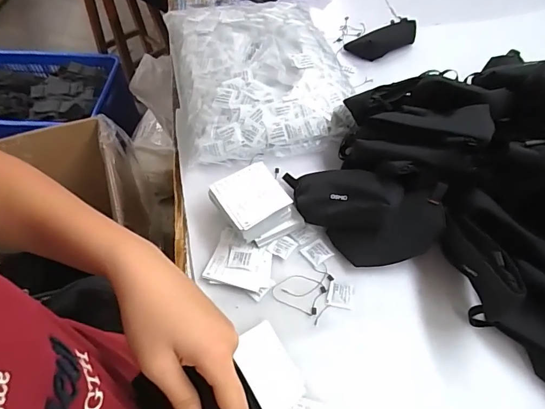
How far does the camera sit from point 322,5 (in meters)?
1.211

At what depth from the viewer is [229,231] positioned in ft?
2.218

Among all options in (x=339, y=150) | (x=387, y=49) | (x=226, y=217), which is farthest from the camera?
(x=387, y=49)

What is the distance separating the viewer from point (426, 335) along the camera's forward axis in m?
0.596

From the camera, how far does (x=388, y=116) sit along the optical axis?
0.683m

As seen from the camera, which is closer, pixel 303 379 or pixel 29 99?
pixel 303 379

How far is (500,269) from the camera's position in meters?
0.524

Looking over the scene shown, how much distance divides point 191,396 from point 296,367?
1.003ft

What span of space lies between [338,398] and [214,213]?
0.347 metres

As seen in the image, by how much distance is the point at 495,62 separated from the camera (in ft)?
2.892

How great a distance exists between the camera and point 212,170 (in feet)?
2.384

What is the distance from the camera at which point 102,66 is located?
1710mm

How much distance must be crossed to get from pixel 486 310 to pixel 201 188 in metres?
0.492

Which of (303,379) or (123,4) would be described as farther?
(123,4)

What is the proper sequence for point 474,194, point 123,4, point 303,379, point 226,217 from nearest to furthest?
point 303,379, point 474,194, point 226,217, point 123,4

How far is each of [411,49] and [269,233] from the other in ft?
2.240

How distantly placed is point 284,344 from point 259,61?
1.759 feet

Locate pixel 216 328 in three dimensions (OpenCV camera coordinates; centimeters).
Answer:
(-3.7, 8.4, 27.3)

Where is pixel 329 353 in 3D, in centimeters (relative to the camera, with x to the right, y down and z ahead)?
(8.1, 21.1, 56.7)

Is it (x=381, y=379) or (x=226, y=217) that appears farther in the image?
(x=226, y=217)

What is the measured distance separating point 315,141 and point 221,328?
21.43 inches

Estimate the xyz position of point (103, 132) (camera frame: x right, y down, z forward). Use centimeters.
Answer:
(-42.5, -18.2, 102.8)

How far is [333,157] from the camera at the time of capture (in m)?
0.771
